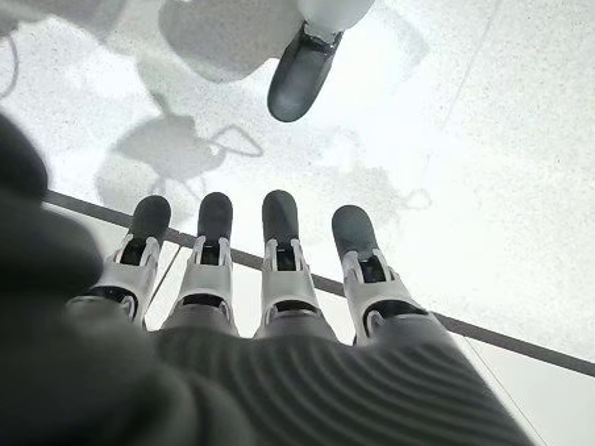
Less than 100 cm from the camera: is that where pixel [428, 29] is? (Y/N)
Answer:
Y
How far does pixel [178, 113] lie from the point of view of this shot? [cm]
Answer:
Approx. 52.6 cm
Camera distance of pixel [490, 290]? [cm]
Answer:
Approx. 65.4 cm
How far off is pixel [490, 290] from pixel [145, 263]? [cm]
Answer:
Approx. 64.7 cm
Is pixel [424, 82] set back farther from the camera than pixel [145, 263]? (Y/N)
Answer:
Y
